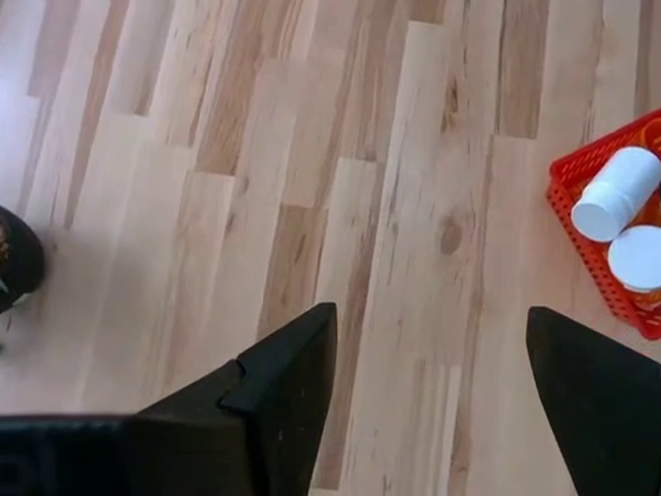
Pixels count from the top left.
tool tip to the round white cap @ (645, 256) along axis ... 18.5 cm
tool tip to the basket @ (657, 132) along axis ... 26.4 cm
tool-frame up/down offset to the basket @ (657, 132) ... up 2.5 cm
lateral correction for the basket @ (657, 132) ... right
L/R of the round white cap @ (645, 256) w.r.t. gripper ... right
